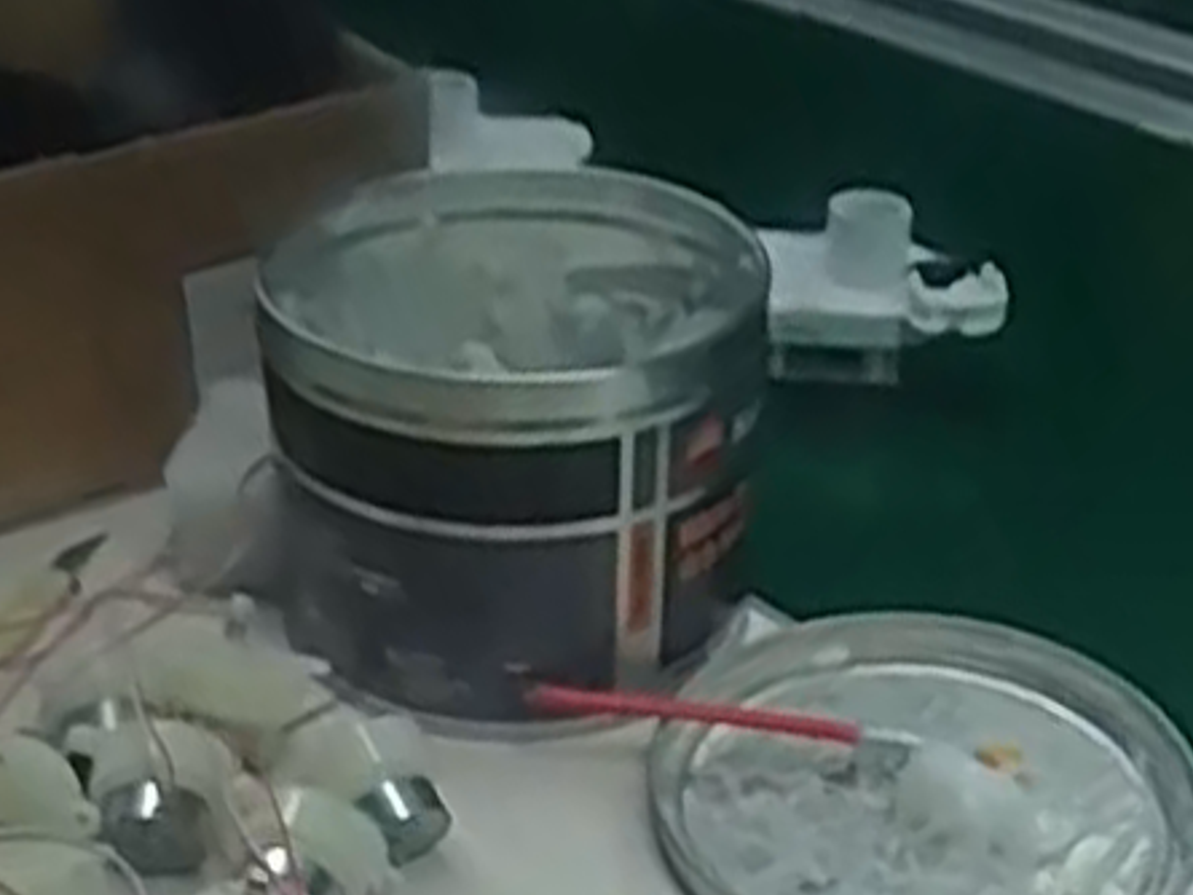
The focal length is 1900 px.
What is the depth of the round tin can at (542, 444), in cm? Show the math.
Edge pixels: (513, 169), (513, 723)
Physical size ≈ 14.7 cm
Size in pixels = 723 - 169 = 554 px
Distance from the camera = focal length · physical size / size in pixels = 1900 · 14.7 / 554 = 50.4 cm
